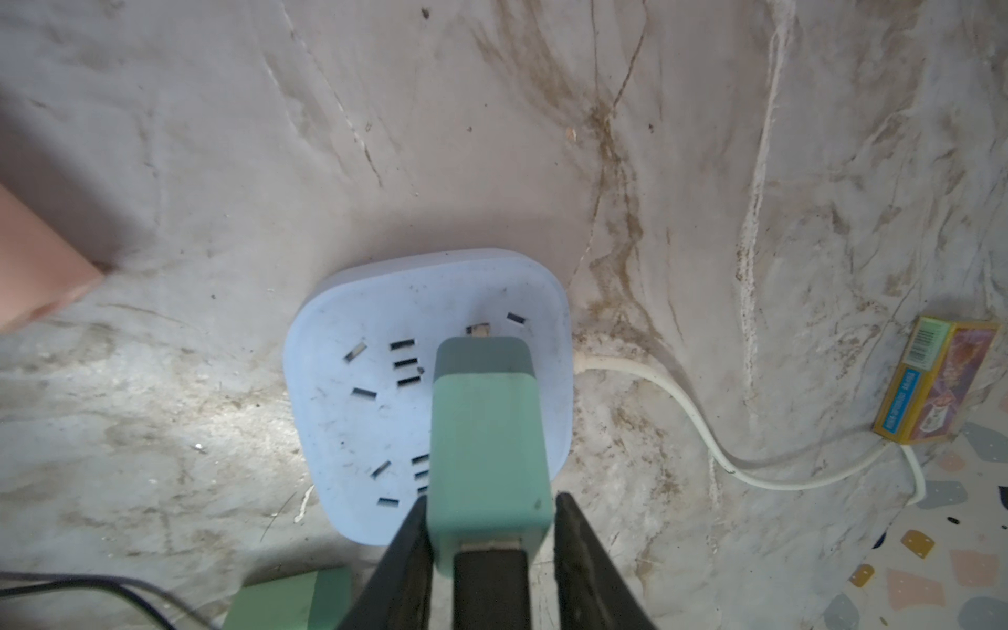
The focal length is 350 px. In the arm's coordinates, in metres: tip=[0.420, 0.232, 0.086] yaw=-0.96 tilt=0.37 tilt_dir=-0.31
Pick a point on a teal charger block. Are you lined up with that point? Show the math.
Teal charger block: pixel (488, 489)
Spot straight below the gripper: (455, 397)
Error right in the picture ~ -0.007 m (as if seen from straight overhead; perspective puts the point's pixel right of the landing spot)
Error up in the picture ~ 0.022 m (as if seen from straight overhead; perspective puts the point's pixel below the landing spot)
Picture right, in the arm's axes = (cos(yaw), sin(yaw)) = (cos(-0.96), sin(-0.96)) = (0.574, -0.819)
Picture up, in the arm's axes = (-sin(yaw), cos(yaw)) = (0.819, 0.574)
Move = error right * picture right + error up * picture up = -0.007 * (0.574, -0.819) + 0.022 * (0.819, 0.574) = (0.014, 0.018) m
Goal = tip + move = (0.420, 0.232) + (0.014, 0.018) = (0.434, 0.250) m
Distance to move = sqrt(0.014**2 + 0.018**2) = 0.023 m
Lined up (within 0.02 m)? 0.023 >= 0.02, so no
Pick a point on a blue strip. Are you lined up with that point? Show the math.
Blue strip: pixel (911, 375)
Spot straight below the gripper: (455, 397)
Error right in the picture ~ 0.330 m
Error up in the picture ~ -0.027 m (as if seen from straight overhead; perspective puts the point's pixel above the landing spot)
Picture right, in the arm's axes = (cos(yaw), sin(yaw)) = (cos(-0.96), sin(-0.96)) = (0.574, -0.819)
Picture up, in the arm's axes = (-sin(yaw), cos(yaw)) = (0.819, 0.574)
Move = error right * picture right + error up * picture up = 0.330 * (0.574, -0.819) + (-0.027) * (0.819, 0.574) = (0.167, -0.286) m
Goal = tip + move = (0.420, 0.232) + (0.167, -0.286) = (0.587, -0.054) m
Distance to move = sqrt(0.167**2 + (-0.286)**2) = 0.331 m
Lined up (within 0.02 m)? 0.331 >= 0.02, so no
